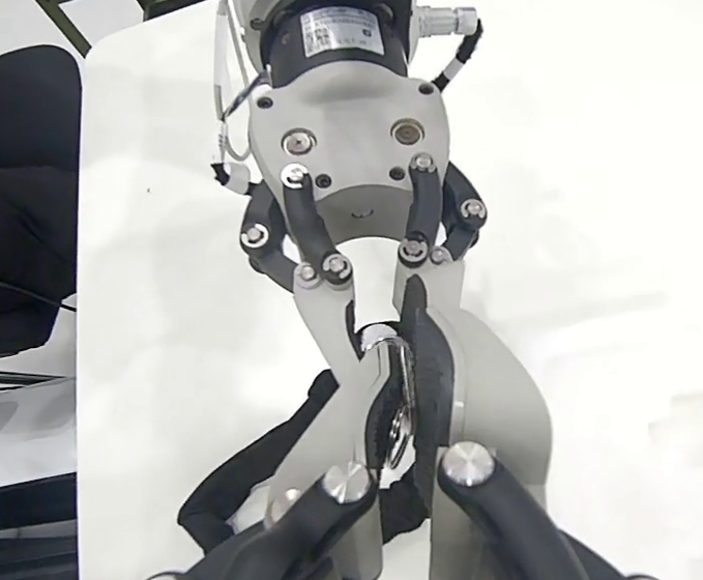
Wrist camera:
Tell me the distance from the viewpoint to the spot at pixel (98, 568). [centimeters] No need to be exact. 34
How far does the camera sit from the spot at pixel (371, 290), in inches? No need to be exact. 15
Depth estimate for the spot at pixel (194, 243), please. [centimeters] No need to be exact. 43
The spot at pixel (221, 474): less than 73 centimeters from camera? Yes
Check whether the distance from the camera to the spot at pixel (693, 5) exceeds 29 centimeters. Yes
